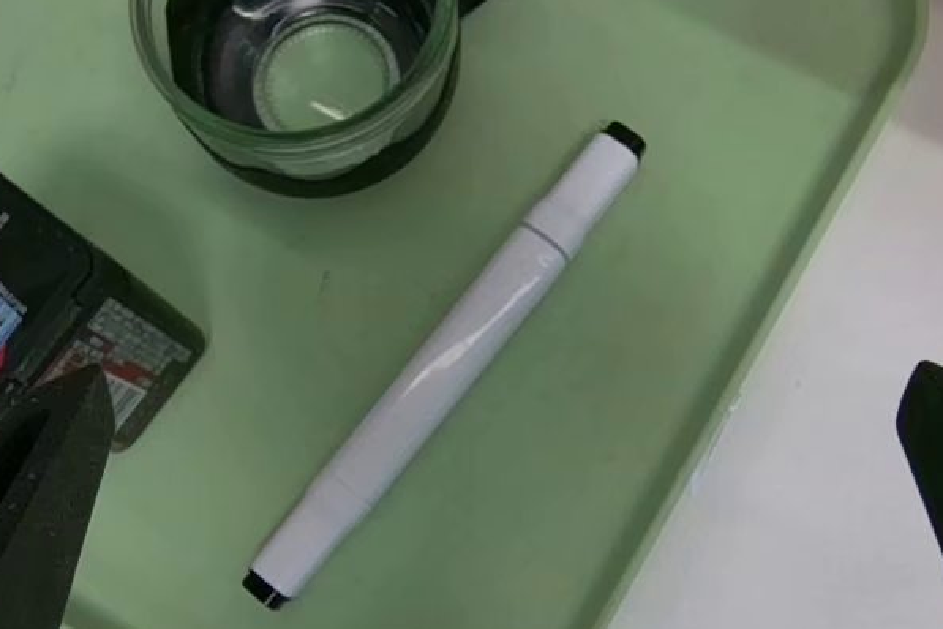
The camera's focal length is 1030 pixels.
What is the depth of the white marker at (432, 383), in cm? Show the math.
Actual size: about 15.3 cm
Edges: (259, 598), (634, 133)
Apparent size = sqrt((634 - 259)^2 + (598 - 133)^2) = 597 px
Depth = focal length * actual size / apparent size = 1030 * 15.3 / 597 = 26.4 cm
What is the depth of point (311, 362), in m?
0.28
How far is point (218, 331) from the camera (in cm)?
28.0
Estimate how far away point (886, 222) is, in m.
0.27
